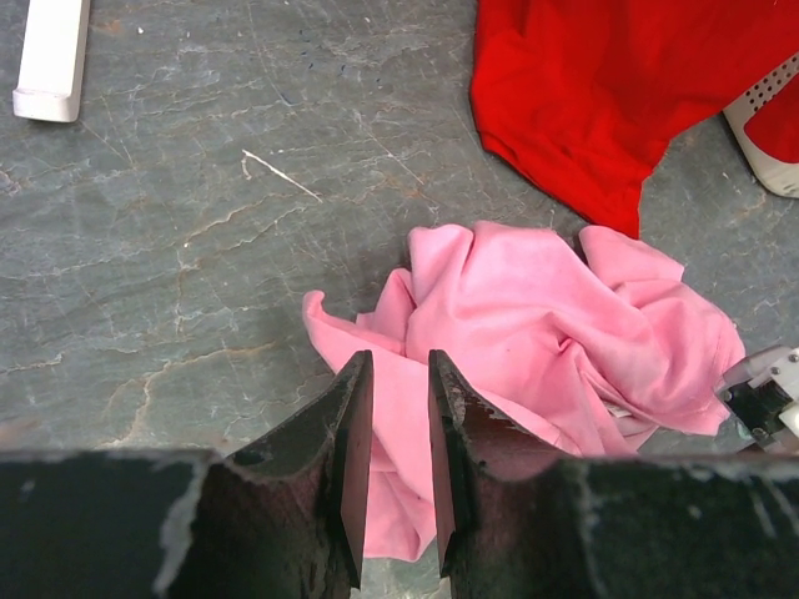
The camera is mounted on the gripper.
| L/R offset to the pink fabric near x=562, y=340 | right: 0.110 metres |
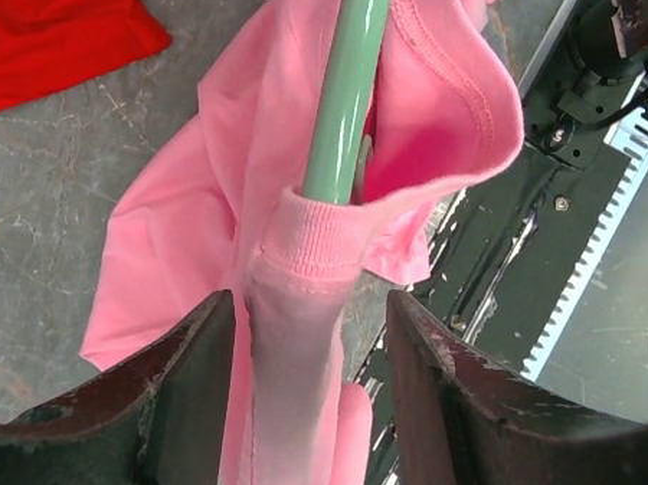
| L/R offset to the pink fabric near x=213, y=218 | left: 0.071 metres |
